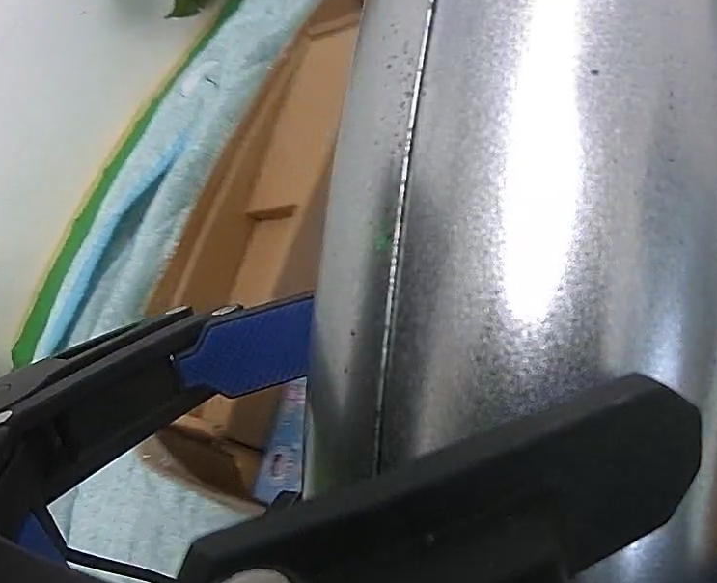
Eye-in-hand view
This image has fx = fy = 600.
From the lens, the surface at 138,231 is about 49.9 cm away.
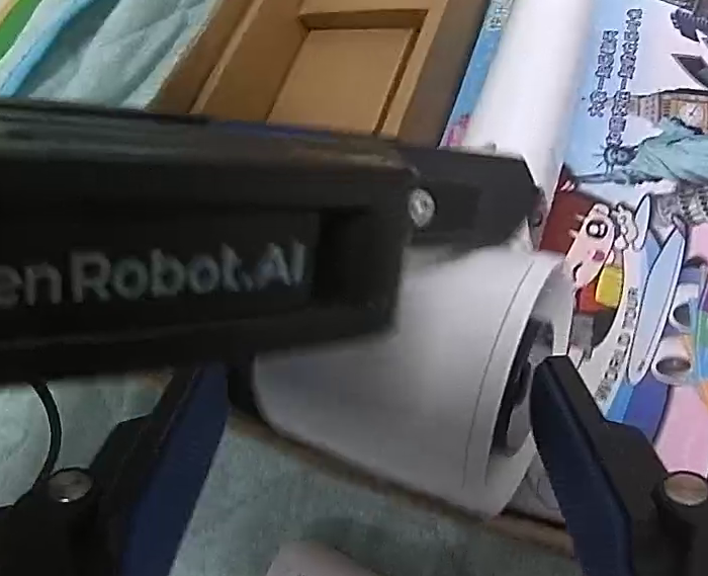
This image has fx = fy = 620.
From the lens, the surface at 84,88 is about 34.7 cm away.
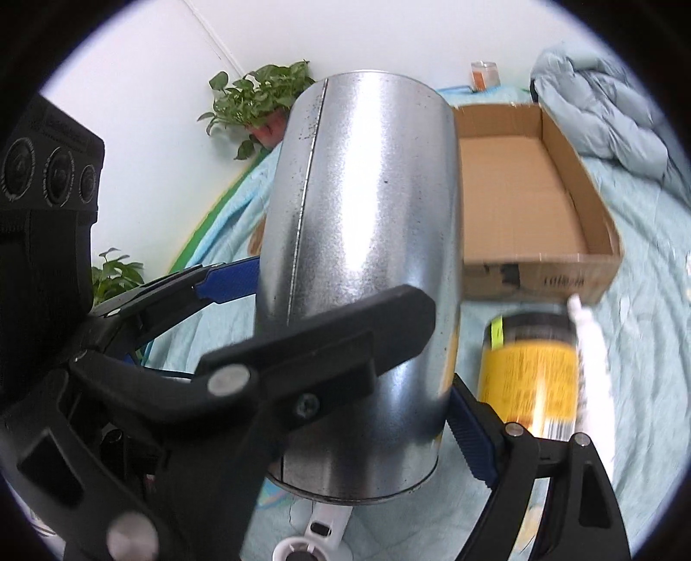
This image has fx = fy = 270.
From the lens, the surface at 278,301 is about 8.8 cm away.
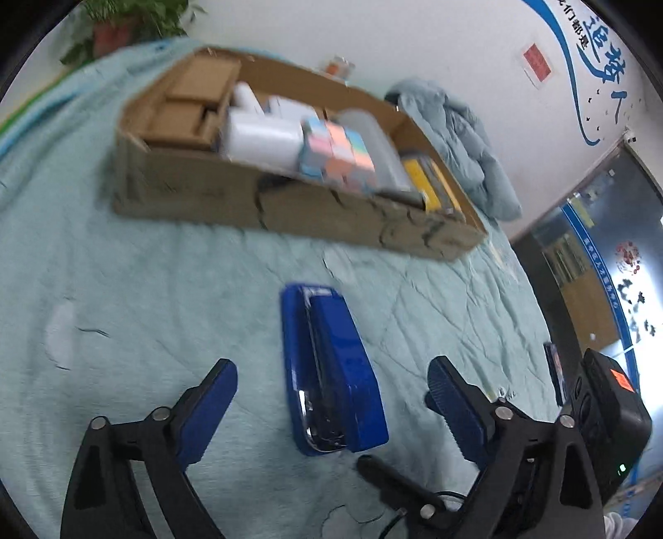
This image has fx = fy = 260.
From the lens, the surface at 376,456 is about 17.1 cm away.
